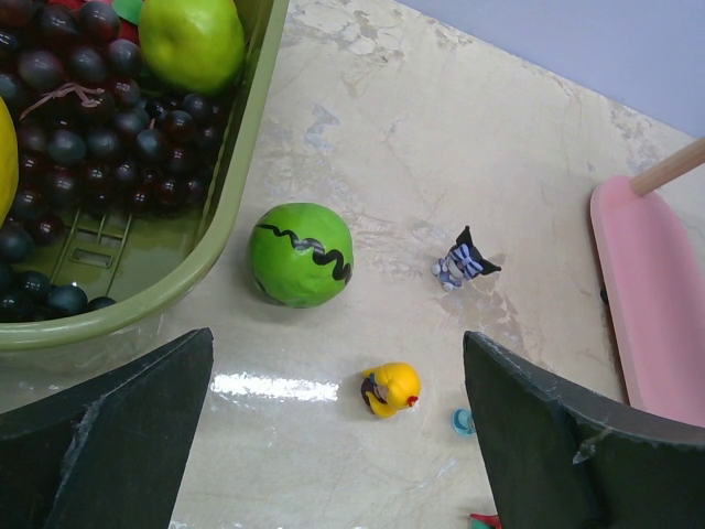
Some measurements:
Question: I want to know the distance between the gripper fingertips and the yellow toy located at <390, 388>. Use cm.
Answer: 17.7 centimeters away.

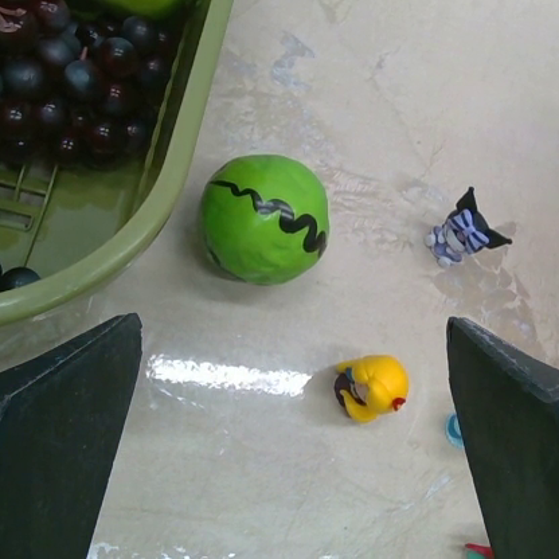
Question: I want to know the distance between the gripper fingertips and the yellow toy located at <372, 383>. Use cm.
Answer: 17.4 centimeters away.

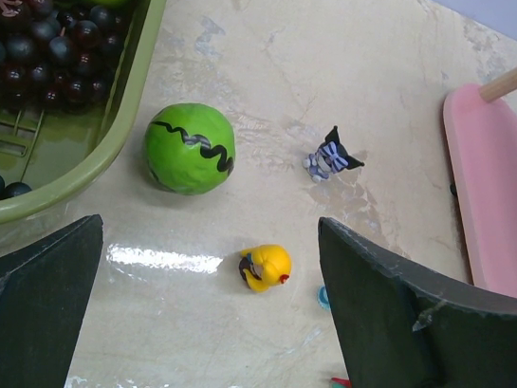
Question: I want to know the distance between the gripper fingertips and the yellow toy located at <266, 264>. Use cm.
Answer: 17.4 centimeters away.

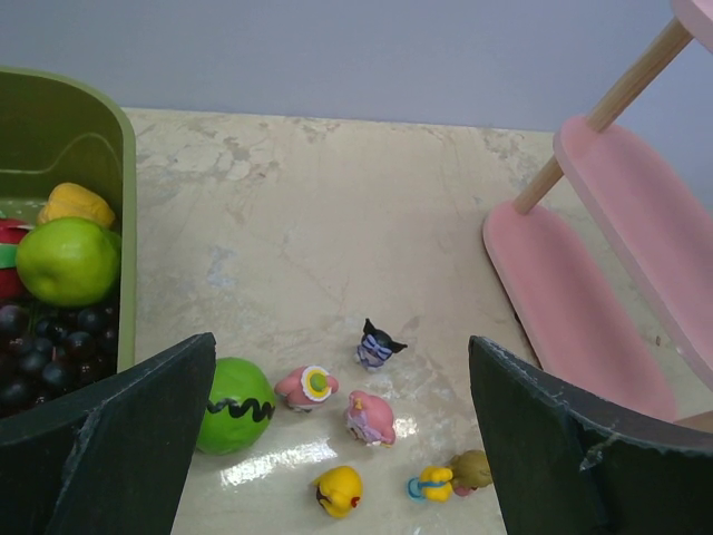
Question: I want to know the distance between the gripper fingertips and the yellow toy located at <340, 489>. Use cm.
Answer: 26.3 centimeters away.

